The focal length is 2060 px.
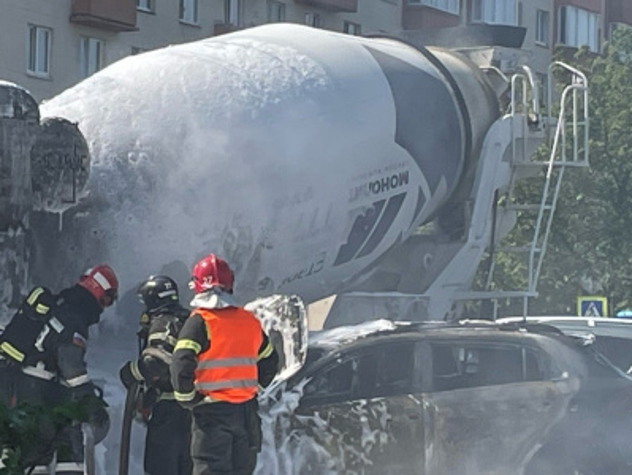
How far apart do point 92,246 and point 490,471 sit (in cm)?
286

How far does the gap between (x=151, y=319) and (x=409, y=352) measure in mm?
2024

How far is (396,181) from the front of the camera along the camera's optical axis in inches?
569

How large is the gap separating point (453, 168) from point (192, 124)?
2825 mm

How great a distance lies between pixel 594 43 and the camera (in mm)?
67359

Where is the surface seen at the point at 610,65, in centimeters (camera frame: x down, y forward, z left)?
(-423, 5072, -724)

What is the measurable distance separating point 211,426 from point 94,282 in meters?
1.56

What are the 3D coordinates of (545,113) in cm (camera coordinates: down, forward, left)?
(-98, 1631, -182)

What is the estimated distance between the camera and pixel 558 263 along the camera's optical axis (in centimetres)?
2644

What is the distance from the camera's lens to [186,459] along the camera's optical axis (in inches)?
455

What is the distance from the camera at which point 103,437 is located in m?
12.1

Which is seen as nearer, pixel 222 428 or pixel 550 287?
pixel 222 428

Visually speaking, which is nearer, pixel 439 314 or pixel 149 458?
pixel 149 458

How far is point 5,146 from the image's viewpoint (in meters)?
11.8

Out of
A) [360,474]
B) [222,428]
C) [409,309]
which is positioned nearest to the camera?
[222,428]

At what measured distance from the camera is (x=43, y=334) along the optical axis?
37.5ft

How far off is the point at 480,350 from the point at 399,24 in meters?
45.1

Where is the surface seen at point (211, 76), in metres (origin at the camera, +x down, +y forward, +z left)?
(-1.05, 13.45, 0.68)

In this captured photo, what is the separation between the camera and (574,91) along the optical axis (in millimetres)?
16366

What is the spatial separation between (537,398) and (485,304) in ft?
8.90

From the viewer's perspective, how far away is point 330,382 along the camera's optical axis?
41.6ft

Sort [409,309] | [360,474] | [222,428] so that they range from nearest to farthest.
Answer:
[222,428] < [360,474] < [409,309]

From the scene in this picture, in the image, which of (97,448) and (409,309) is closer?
(97,448)
